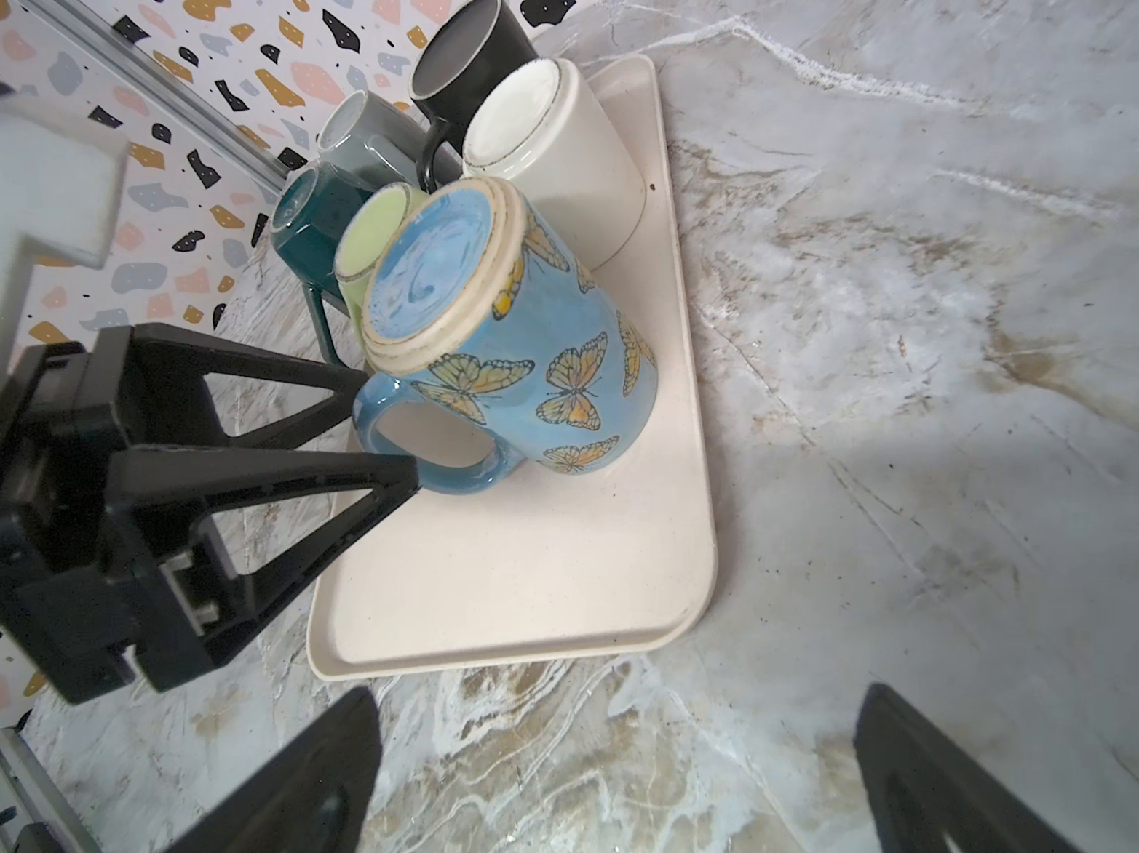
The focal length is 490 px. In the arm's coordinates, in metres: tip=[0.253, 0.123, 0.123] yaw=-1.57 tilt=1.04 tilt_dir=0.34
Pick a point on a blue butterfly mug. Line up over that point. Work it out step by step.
Blue butterfly mug: at (538, 331)
Where the gripper would land: (770, 713)
Error right in the image ~ -0.046 m
Error up in the image ~ 0.115 m
Image right, in the arm's axes = (cos(yaw), sin(yaw)) = (cos(-1.57), sin(-1.57)) = (0.001, -1.000)
Image up, in the arm's axes = (-sin(yaw), cos(yaw)) = (1.000, 0.001)
Move = error right * image right + error up * image up = -0.046 * (0.001, -1.000) + 0.115 * (1.000, 0.001) = (0.115, 0.046) m
New position = tip + move = (0.253, 0.123) + (0.115, 0.046) = (0.368, 0.169) m
Length of the move = sqrt(0.115**2 + 0.046**2) = 0.124 m
Lined up before moving (within 0.02 m)? 0.124 >= 0.02, so no
